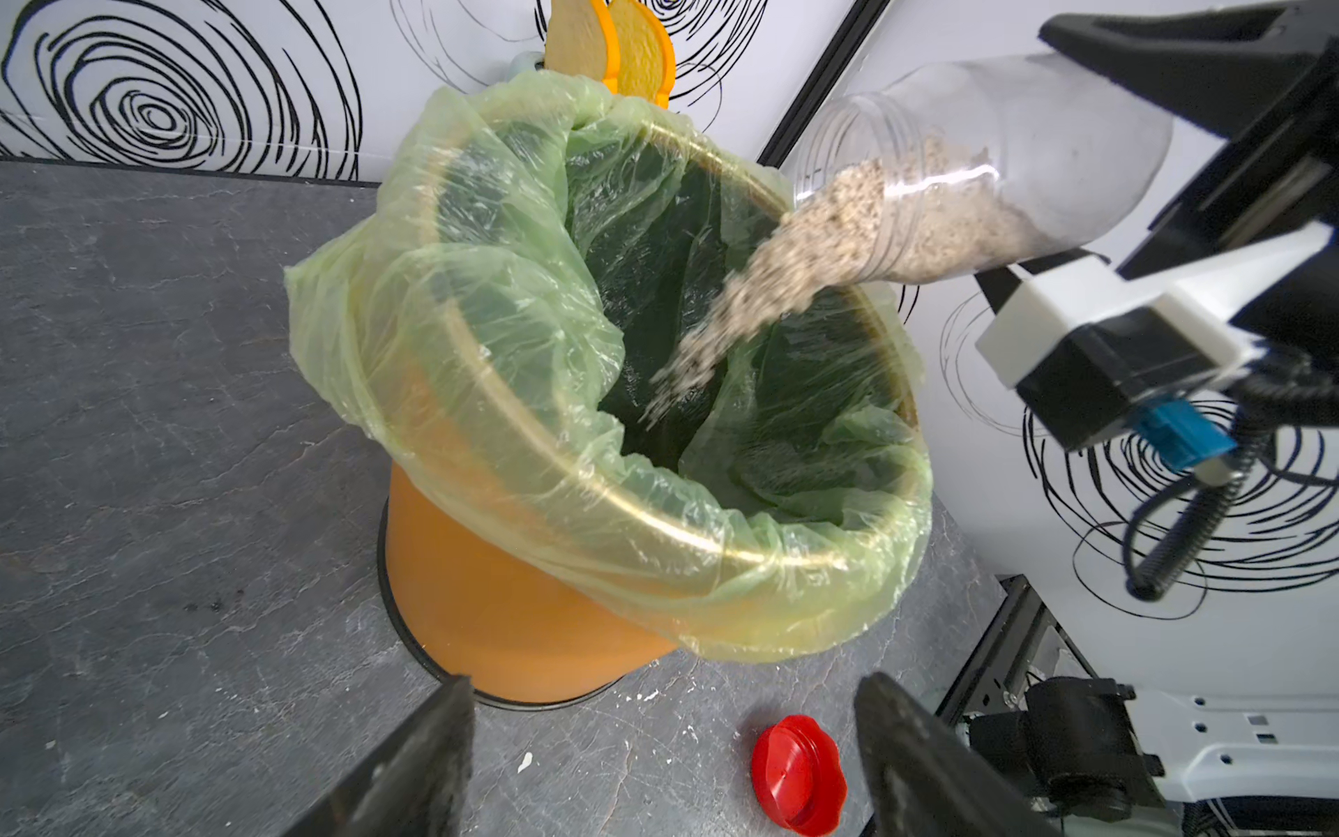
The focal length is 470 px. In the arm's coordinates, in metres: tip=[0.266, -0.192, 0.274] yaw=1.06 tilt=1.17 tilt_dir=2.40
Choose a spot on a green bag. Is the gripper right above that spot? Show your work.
Green bag: pixel (495, 315)
Where the gripper would land: (456, 761)
Error right in the image ≈ -0.051 m, after correcting for the viewing angle (in raw pixels, the point is right of the landing spot)
Error up in the image ≈ 0.076 m
Image right, in the arm's axes = (cos(yaw), sin(yaw)) = (cos(1.06), sin(1.06)) = (0.489, 0.872)
Image up, in the arm's axes = (-sin(yaw), cos(yaw)) = (-0.872, 0.489)
Move = error right × image right + error up × image up = -0.051 × (0.489, 0.872) + 0.076 × (-0.872, 0.489) = (-0.091, -0.007) m
New position = tip + move = (0.266, -0.192) + (-0.091, -0.007) = (0.175, -0.199) m
Length of the move = √((-0.091)² + (-0.007)²) = 0.091 m
Lined up (within 0.02 m)? 0.091 ≥ 0.02, so no
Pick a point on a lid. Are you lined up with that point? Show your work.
Lid: pixel (797, 759)
Where the gripper would land: (456, 761)
Error right in the image ≈ 0.260 m
Error up in the image ≈ 0.007 m
Image right, in the arm's axes = (cos(yaw), sin(yaw)) = (cos(1.06), sin(1.06)) = (0.489, 0.872)
Image up, in the arm's axes = (-sin(yaw), cos(yaw)) = (-0.872, 0.489)
Move = error right × image right + error up × image up = 0.260 × (0.489, 0.872) + 0.007 × (-0.872, 0.489) = (0.121, 0.230) m
New position = tip + move = (0.266, -0.192) + (0.121, 0.230) = (0.387, 0.038) m
Length of the move = √(0.121² + 0.230²) = 0.260 m
Lined up (within 0.02 m)? 0.260 ≥ 0.02, so no
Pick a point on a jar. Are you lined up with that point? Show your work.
Jar: pixel (1015, 149)
Where the gripper would land: (456, 761)
Error right in the image ≈ 0.091 m
Error up in the image ≈ 0.150 m
Image right, in the arm's axes = (cos(yaw), sin(yaw)) = (cos(1.06), sin(1.06)) = (0.489, 0.872)
Image up, in the arm's axes = (-sin(yaw), cos(yaw)) = (-0.872, 0.489)
Move = error right × image right + error up × image up = 0.091 × (0.489, 0.872) + 0.150 × (-0.872, 0.489) = (-0.086, 0.153) m
New position = tip + move = (0.266, -0.192) + (-0.086, 0.153) = (0.180, -0.039) m
Length of the move = √((-0.086)² + 0.153²) = 0.176 m
Lined up (within 0.02 m)? 0.176 ≥ 0.02, so no
